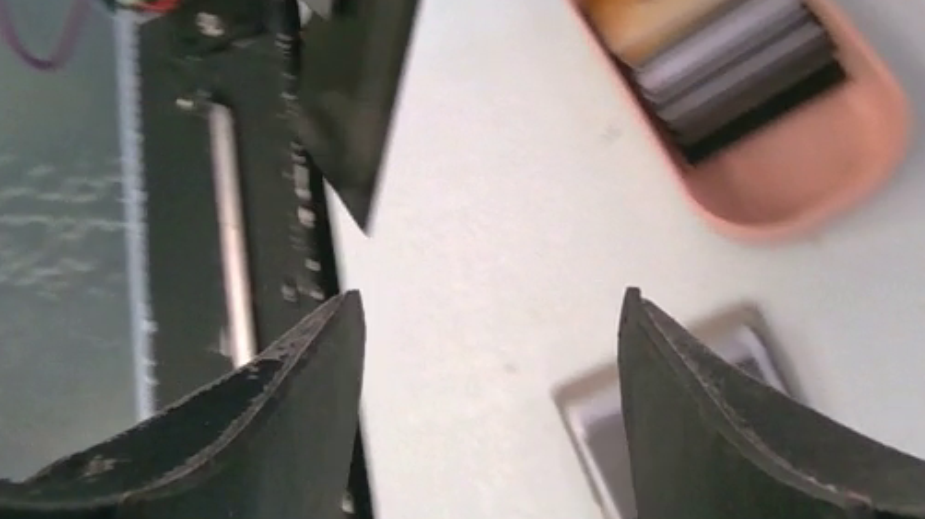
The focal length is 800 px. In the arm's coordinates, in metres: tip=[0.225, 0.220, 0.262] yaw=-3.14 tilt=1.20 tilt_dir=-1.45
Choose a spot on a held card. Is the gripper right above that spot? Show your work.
Held card: at (369, 21)
Where the gripper would land: (648, 403)
Offset right in the image ≈ -0.039 m
Offset up in the image ≈ 0.082 m
Image right, in the arm's axes = (cos(yaw), sin(yaw)) = (cos(-3.14), sin(-3.14)) = (-1.000, -0.002)
Image up, in the arm's axes = (-sin(yaw), cos(yaw)) = (0.002, -1.000)
Move = offset right × image right + offset up × image up = -0.039 × (-1.000, -0.002) + 0.082 × (0.002, -1.000) = (0.039, -0.082) m
New position = tip + move = (0.225, 0.220) + (0.039, -0.082) = (0.264, 0.138) m
Distance to move = √(0.039² + (-0.082)²) = 0.091 m
Lined up (within 0.02 m)? 0.091 ≥ 0.02, so no
